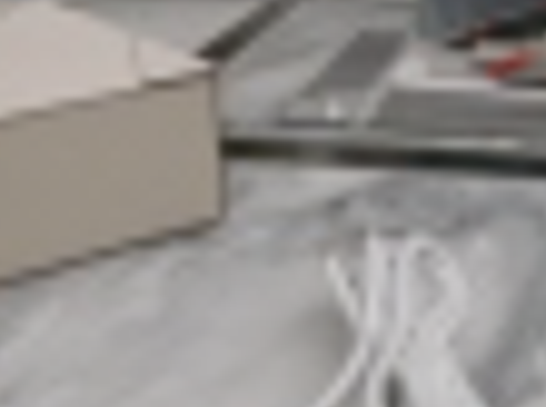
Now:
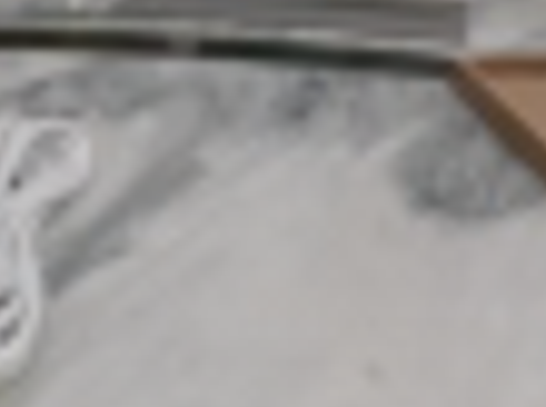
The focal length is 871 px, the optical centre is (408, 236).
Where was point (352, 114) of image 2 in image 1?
out of view
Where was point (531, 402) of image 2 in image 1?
out of view
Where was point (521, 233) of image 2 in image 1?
out of view
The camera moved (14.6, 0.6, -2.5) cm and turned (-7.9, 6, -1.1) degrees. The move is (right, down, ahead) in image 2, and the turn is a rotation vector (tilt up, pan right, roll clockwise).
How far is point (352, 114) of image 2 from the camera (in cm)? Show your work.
Same point in image 1: out of view, so can't triangulate
Depth ≈ 52.3 cm
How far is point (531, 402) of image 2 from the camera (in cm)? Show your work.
Same point in image 1: out of view, so can't triangulate
Depth ≈ 32.7 cm
